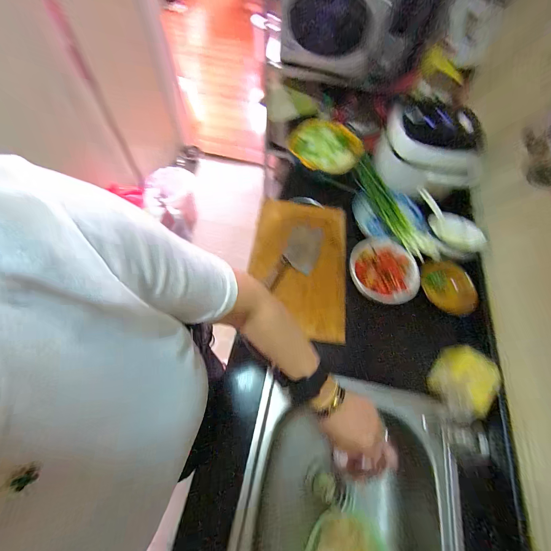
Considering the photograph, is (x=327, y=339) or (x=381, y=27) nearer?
(x=327, y=339)

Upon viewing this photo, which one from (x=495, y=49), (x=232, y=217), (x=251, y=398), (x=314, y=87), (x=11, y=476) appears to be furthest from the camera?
(x=232, y=217)

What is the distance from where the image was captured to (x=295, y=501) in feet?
1.787

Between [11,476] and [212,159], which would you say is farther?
[212,159]

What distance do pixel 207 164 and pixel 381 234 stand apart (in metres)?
1.535

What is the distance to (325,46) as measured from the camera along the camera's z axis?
2.936ft

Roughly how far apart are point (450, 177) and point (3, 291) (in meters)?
0.796

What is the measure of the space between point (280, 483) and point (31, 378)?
2.014 ft

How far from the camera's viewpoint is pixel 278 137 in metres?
1.253

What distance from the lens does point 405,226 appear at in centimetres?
65.6

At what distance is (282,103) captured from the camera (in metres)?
1.123

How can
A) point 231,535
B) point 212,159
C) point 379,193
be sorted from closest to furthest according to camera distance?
point 231,535, point 379,193, point 212,159

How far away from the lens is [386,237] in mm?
661

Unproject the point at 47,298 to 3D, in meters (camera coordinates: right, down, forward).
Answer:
(-0.132, 0.013, 0.146)

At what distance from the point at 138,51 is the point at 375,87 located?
102.2cm

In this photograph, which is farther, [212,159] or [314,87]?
[212,159]

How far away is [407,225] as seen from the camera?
0.654 meters

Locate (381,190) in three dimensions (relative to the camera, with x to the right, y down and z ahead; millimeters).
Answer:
(289, -230, 686)

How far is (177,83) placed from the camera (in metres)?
1.739

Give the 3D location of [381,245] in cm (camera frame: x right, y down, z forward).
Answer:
(26.9, -7.7, 64.4)

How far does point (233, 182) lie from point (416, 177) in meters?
1.417

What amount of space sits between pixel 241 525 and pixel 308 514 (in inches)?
6.55

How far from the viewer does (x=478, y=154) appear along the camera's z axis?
1.902 ft
